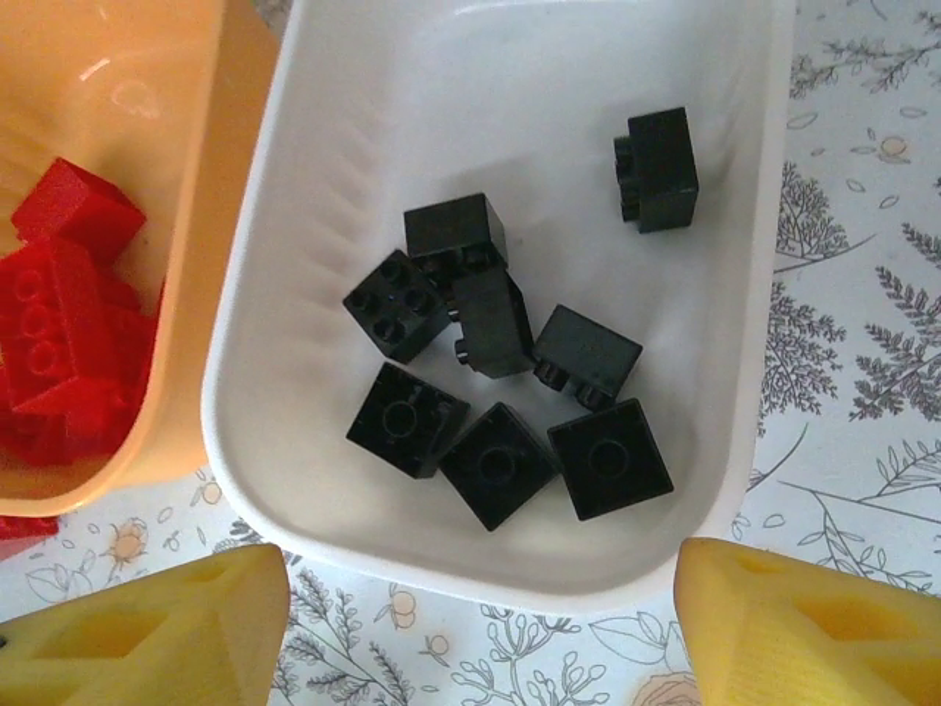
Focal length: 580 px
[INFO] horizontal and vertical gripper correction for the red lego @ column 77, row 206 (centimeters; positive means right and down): [-17.8, -2.3]
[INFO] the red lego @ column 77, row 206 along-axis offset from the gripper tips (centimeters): 19.0
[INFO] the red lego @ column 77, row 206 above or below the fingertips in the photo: above
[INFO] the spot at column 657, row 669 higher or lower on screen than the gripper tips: lower
